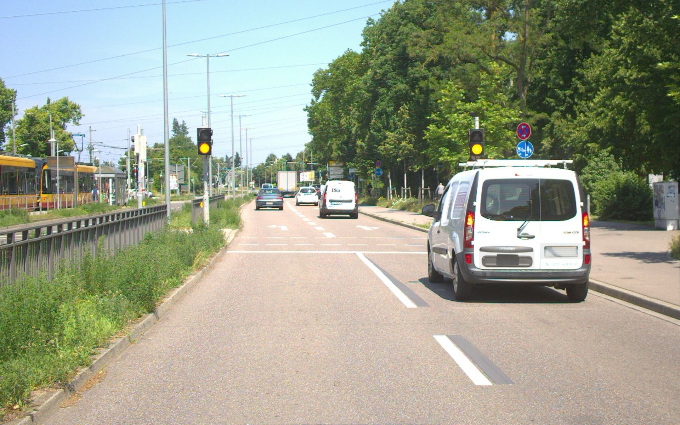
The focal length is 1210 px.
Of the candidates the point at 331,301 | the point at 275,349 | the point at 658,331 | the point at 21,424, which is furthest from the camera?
the point at 331,301

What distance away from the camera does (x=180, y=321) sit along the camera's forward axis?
13581 mm

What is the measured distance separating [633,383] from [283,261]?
50.0 ft

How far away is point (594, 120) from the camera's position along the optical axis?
58.9 m

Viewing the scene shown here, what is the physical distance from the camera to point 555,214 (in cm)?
1534

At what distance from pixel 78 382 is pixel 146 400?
19.7 inches

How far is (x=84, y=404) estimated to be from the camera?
8.44 metres

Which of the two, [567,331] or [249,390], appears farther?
[567,331]

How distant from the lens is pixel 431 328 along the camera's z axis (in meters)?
13.1

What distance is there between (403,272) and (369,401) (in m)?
12.9

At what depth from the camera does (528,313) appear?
48.4 feet

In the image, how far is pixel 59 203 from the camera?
6540cm

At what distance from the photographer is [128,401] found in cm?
855

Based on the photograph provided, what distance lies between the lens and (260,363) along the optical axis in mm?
10394

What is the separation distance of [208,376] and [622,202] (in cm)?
3549

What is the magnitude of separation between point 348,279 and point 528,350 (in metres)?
8.43

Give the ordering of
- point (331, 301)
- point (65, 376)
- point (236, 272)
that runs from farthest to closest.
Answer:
point (236, 272) → point (331, 301) → point (65, 376)

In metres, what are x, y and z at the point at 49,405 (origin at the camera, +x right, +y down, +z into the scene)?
(-1.87, 1.27, 7.89)

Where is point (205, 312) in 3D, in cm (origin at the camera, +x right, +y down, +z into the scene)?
(-158, 124, 1448)

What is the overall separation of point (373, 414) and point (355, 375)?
158cm

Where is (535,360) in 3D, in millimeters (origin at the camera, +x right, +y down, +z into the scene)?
(1732, 1322, 10628)

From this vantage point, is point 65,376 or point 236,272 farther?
point 236,272

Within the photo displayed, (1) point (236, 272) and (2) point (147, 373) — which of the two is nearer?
(2) point (147, 373)
